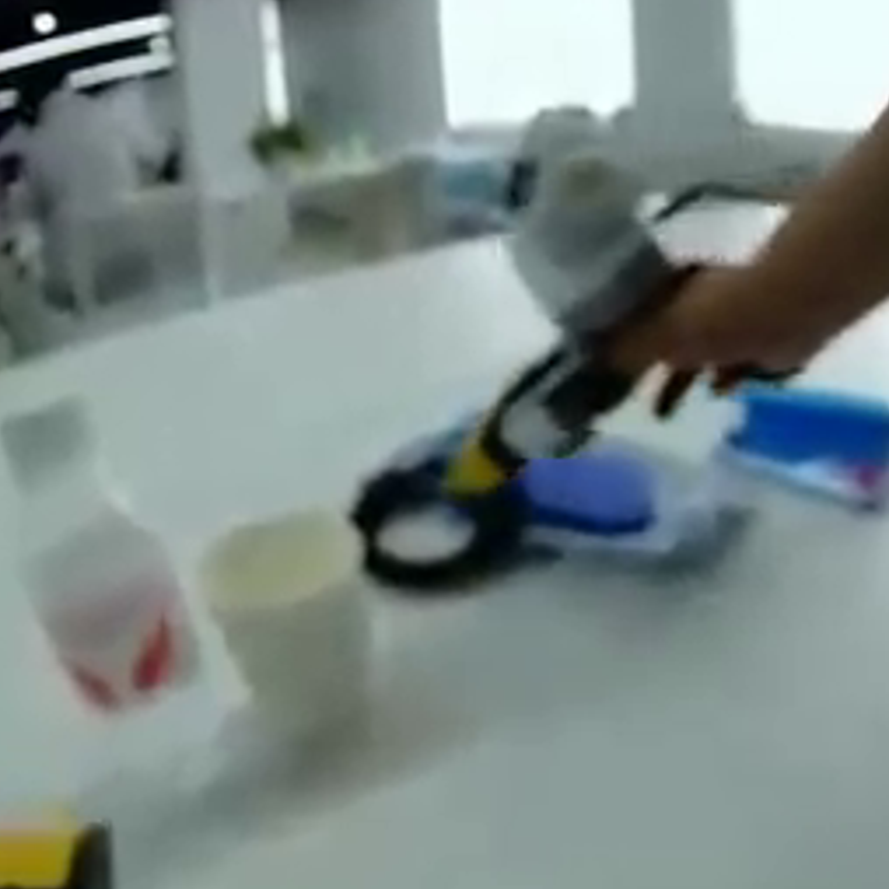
If the paper cup tows the small bottle at pixel (96,568) behind it, which way is the pair heading in the image, right or left? right
Counting the paper cup and the small bottle at pixel (96,568), how many lie further right in the image than the small bottle at pixel (96,568): one or none? one
